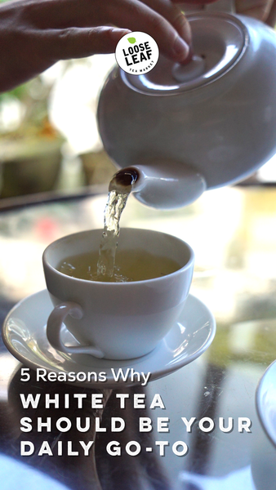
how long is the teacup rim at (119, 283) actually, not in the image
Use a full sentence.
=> In the real world, the longest dimension of the teacup rim at (119, 283) is about 9.4 cm.
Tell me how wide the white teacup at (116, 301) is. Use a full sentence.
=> The white teacup at (116, 301) is approximately 8.9 cm in width.
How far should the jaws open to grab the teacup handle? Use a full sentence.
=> The real width of the teacup handle is roughly 2.4 cm.
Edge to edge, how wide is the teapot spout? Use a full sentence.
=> The teapot spout measures 3.3 cm across.
